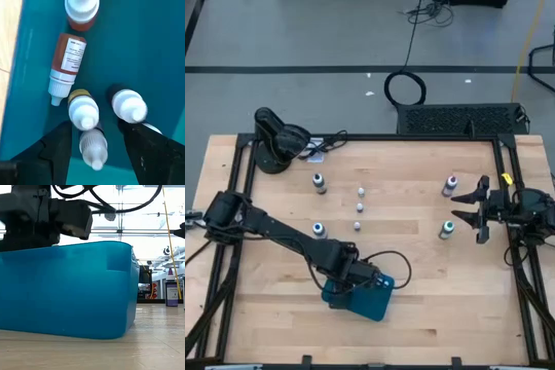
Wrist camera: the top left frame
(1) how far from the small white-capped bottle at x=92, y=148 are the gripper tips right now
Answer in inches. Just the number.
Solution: 1.0
